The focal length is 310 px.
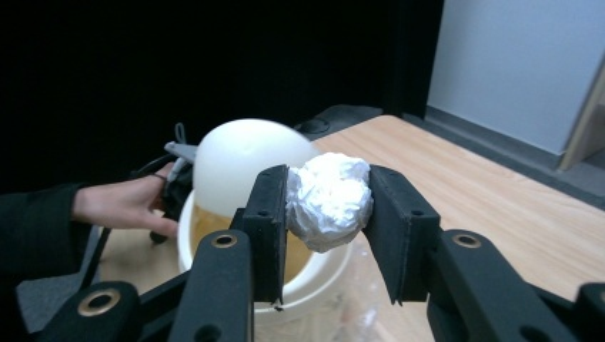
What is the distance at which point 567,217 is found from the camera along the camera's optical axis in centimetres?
39.9

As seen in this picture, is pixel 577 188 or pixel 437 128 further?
pixel 437 128

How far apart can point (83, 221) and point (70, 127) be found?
94.2 cm

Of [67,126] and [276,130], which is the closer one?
[276,130]

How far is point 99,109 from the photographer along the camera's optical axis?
42.92 inches

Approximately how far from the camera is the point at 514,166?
1.424 meters

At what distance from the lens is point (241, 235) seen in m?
0.070

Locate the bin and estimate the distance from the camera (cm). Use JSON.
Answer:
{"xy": [243, 177], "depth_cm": 19.6}

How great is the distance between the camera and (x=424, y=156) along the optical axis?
0.548 metres

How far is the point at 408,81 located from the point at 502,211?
1.298m

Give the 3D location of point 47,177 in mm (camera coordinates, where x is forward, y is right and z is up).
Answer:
(1089, -899, -24)

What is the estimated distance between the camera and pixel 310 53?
4.951ft

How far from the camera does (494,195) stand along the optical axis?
446mm

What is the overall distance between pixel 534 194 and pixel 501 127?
1.261 metres

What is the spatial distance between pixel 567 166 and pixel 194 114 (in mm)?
1634

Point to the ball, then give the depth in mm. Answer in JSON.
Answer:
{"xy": [328, 198], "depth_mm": 92}

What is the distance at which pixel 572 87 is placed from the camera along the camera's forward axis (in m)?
1.202

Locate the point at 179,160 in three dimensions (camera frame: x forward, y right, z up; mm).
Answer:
(379, -150, 13)

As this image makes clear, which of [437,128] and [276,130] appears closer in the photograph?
[276,130]
